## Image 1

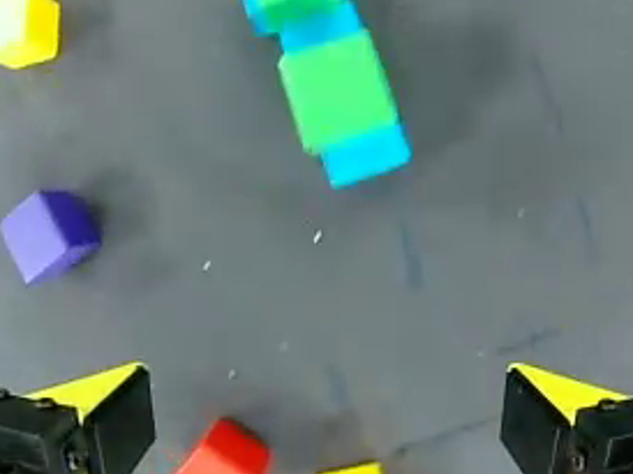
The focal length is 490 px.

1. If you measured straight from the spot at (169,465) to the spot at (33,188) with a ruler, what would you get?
Around 0.153 metres.
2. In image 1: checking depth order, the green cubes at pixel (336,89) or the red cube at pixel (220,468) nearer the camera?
The green cubes.
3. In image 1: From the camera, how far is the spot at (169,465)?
Around 0.218 metres.
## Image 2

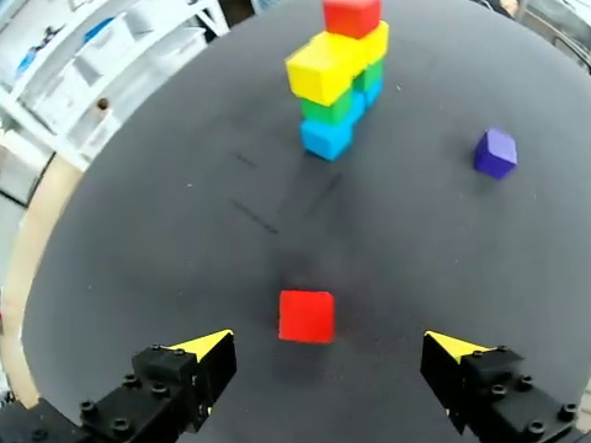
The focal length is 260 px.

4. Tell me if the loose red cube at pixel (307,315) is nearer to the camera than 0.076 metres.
No.
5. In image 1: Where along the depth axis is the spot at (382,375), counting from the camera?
Around 0.207 metres.
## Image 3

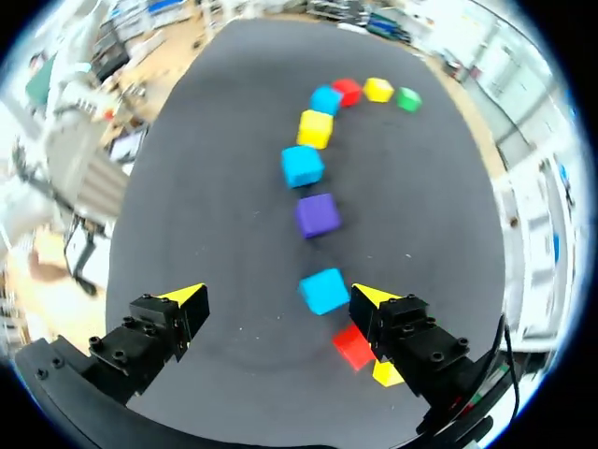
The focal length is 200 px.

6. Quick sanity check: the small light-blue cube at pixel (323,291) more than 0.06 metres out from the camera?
Yes.
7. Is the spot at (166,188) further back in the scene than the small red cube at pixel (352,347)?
Yes.
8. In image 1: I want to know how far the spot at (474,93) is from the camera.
Around 0.197 metres.
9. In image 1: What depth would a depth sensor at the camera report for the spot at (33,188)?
Around 0.215 metres.
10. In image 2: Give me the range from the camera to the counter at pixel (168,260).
Around 0.213 metres.
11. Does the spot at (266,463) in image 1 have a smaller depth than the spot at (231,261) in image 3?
No.
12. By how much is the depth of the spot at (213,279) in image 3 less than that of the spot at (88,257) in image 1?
0.045 metres.
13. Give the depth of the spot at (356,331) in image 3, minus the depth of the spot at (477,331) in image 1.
-0.055 metres.
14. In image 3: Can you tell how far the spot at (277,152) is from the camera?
Around 0.212 metres.
